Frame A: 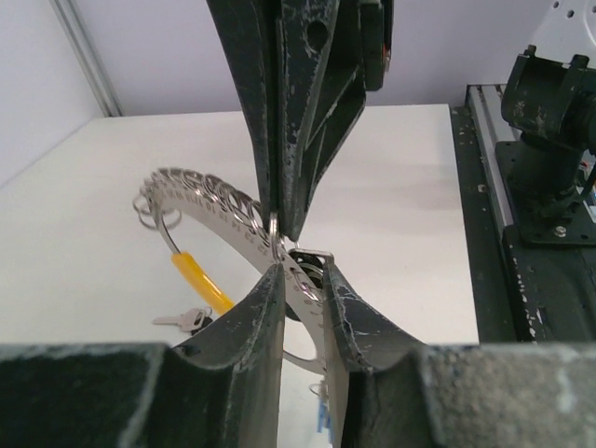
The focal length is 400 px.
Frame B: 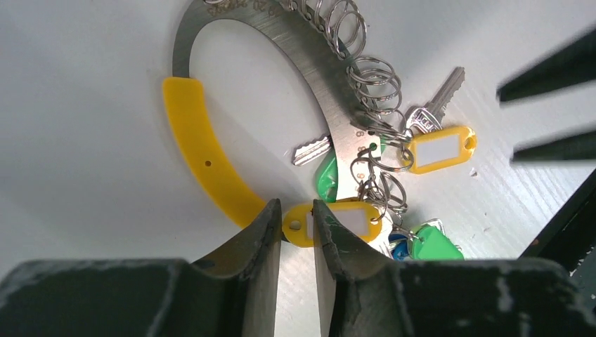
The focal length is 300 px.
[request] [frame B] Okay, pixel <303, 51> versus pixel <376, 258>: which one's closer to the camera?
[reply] pixel <376, 258>
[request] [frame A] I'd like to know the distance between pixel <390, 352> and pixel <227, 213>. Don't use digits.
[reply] twelve centimetres
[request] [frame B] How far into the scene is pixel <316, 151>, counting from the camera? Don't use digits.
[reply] sixteen centimetres
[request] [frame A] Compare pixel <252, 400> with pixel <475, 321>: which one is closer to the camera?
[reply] pixel <252, 400>
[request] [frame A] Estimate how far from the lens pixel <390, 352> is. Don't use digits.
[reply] seven centimetres
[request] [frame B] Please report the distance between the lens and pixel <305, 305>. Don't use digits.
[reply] seventeen centimetres
